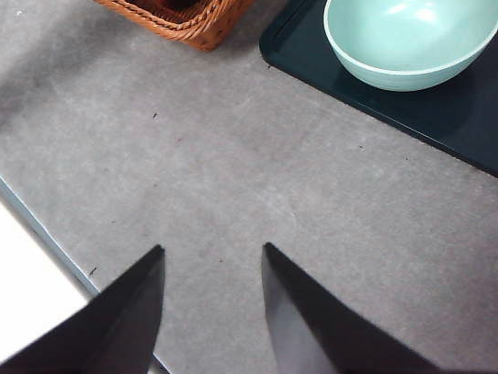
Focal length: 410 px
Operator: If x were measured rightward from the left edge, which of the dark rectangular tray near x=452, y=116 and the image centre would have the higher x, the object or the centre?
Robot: The object.
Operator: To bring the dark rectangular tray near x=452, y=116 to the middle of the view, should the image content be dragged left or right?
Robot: Left.
